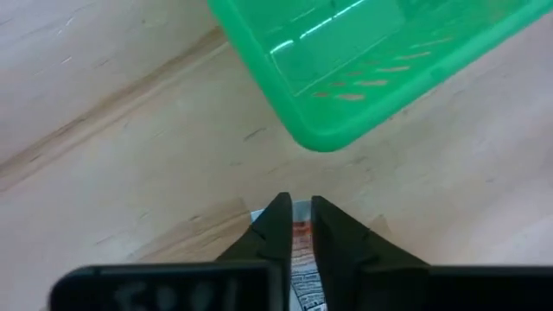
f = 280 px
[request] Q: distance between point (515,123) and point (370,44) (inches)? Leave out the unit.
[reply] 3.0
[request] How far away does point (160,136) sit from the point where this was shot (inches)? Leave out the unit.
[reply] 4.5
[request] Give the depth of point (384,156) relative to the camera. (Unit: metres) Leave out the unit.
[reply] 0.124
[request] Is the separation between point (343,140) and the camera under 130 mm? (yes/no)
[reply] yes
